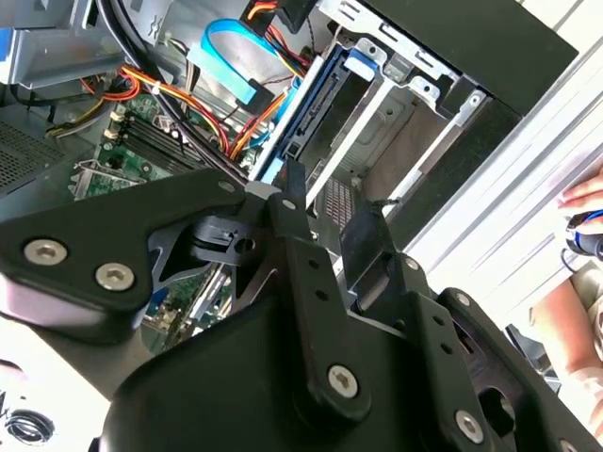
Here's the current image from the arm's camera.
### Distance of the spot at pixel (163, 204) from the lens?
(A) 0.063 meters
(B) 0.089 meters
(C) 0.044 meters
B

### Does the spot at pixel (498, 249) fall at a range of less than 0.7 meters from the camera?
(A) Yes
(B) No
A

